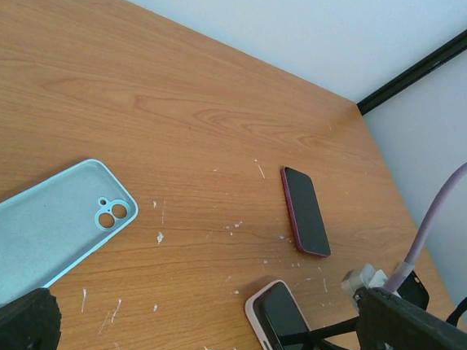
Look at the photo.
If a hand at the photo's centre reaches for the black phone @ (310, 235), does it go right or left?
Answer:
Right.
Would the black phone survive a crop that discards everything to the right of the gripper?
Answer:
No.
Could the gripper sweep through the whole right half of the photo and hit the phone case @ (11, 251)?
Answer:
No.
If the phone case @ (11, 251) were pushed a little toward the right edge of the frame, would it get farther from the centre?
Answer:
No.
